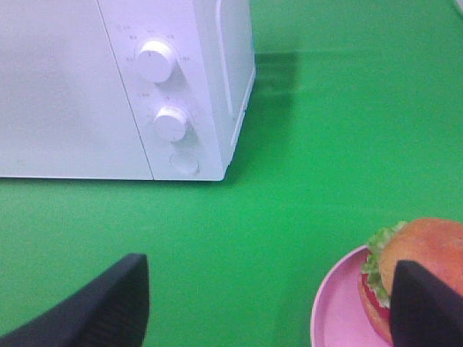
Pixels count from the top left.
If the robot shifts sideways to the camera's left, does it go toward or away from the burger at 451,260?
=> away from
Moving the burger at 451,260 which way, right or left, would make it less off-centre in the picture?
=> left
